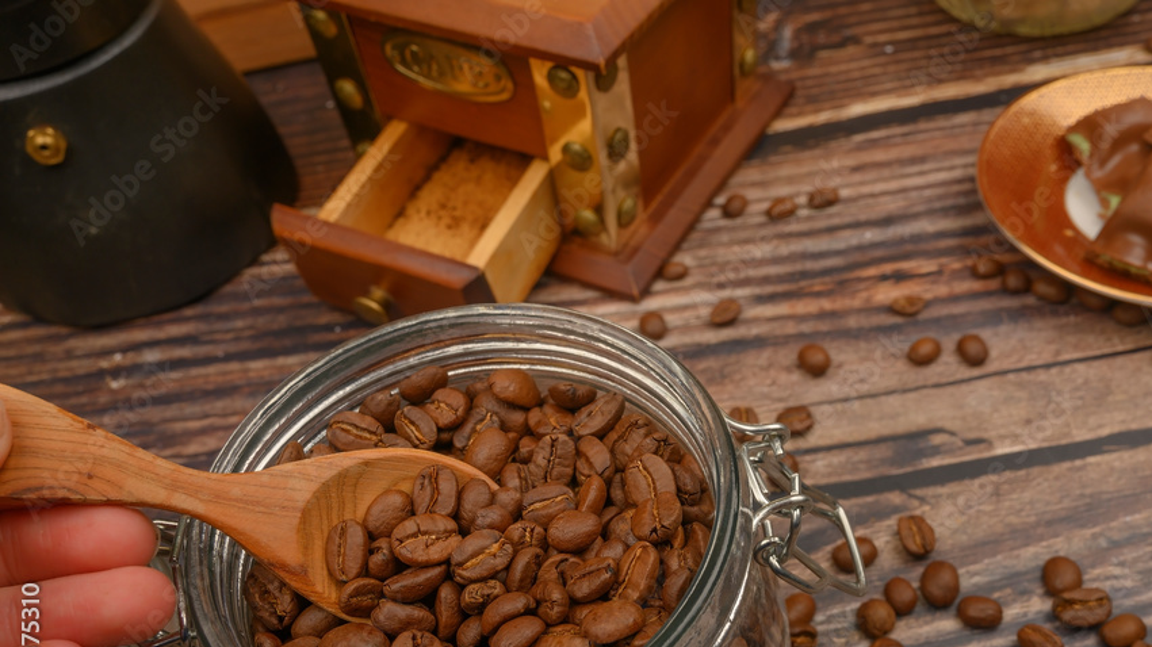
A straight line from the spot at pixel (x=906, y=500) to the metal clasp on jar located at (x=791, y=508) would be ten centimetres long.
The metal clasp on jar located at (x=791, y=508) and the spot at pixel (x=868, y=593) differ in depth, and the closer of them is the metal clasp on jar located at (x=791, y=508).
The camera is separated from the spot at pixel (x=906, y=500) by thirty-seven centimetres.
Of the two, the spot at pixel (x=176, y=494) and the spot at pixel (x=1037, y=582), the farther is the spot at pixel (x=1037, y=582).
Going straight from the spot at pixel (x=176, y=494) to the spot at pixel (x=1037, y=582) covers twenty centimetres.
